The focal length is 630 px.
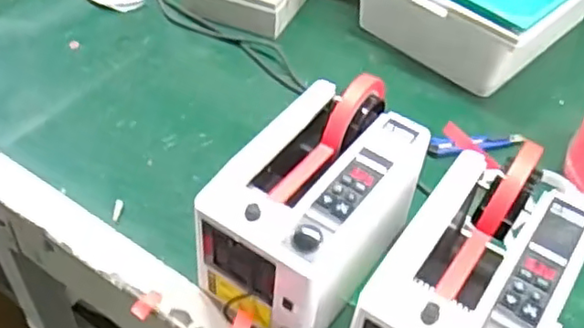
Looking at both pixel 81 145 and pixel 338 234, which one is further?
pixel 81 145

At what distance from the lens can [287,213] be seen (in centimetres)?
54.5

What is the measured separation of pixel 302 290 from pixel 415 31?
0.47 m

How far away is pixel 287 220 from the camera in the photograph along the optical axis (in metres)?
0.54

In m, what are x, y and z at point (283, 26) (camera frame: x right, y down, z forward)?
(-0.013, -0.209, 0.958)

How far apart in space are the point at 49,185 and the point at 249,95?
11.20 inches

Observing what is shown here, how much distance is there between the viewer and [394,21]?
0.89m

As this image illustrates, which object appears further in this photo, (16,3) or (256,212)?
(16,3)

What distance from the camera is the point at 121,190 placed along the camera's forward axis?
727mm

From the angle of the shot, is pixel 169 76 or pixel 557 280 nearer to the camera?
pixel 557 280

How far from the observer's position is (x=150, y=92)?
0.86 meters

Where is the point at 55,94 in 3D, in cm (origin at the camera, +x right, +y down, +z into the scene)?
(-31.5, -9.2, 82.9)

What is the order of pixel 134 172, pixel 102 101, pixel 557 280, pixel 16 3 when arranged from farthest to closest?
pixel 16 3, pixel 102 101, pixel 134 172, pixel 557 280

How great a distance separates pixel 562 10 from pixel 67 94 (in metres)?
0.65

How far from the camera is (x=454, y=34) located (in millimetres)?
822

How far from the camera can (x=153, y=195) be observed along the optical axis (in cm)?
72.9

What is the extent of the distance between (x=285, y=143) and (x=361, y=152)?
0.239ft

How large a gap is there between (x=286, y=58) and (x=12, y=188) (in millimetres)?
403

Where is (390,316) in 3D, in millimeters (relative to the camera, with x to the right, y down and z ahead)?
(76, 118, 488)

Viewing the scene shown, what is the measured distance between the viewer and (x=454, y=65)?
85.6cm

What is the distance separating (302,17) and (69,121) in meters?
0.39

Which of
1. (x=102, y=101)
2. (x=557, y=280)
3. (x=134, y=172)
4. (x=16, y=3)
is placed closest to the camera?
(x=557, y=280)

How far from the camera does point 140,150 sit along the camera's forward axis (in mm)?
772
